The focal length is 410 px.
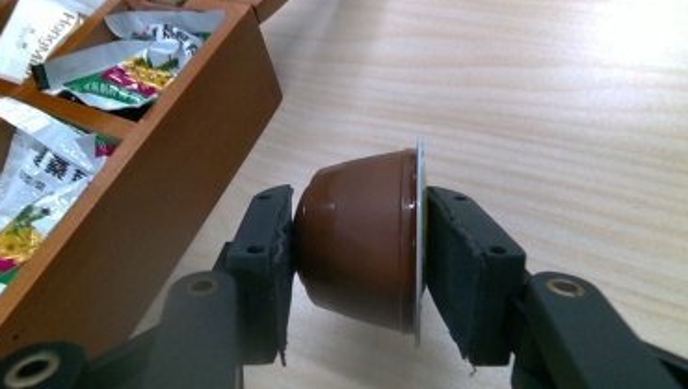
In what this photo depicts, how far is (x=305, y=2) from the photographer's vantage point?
0.754 ft

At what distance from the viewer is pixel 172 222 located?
0.482 feet

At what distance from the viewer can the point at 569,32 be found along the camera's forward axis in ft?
0.632

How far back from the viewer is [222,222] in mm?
165

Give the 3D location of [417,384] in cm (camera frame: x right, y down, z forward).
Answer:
(2.3, 6.0, 12.8)

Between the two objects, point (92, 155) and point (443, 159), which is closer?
point (92, 155)

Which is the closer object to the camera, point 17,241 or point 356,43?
point 17,241

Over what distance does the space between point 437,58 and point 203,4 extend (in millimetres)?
108

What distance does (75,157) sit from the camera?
134mm

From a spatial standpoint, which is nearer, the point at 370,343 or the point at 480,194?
the point at 370,343

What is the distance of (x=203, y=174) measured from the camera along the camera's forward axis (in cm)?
15.6

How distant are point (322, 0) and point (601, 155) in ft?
0.530

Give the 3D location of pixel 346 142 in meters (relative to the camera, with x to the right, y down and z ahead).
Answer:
(0.001, -0.023, 0.177)

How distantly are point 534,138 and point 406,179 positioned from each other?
0.101 m

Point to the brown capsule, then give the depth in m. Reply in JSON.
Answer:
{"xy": [361, 242], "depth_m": 0.087}

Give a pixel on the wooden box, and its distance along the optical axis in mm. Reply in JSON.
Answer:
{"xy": [129, 203], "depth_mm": 125}

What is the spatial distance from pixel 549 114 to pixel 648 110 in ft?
0.119

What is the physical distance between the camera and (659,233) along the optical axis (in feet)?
0.469

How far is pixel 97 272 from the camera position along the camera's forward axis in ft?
0.398
